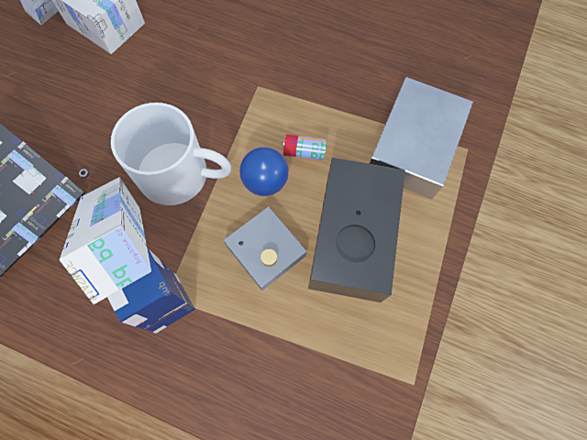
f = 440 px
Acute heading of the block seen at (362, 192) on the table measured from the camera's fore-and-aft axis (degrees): 7 degrees
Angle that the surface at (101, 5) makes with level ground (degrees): 0 degrees
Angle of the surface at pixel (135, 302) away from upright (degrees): 90 degrees
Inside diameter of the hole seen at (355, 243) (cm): 4 centimetres
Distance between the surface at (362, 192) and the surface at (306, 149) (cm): 9 centimetres
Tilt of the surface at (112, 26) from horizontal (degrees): 90 degrees
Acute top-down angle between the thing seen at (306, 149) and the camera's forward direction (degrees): 86 degrees
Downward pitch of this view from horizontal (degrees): 71 degrees
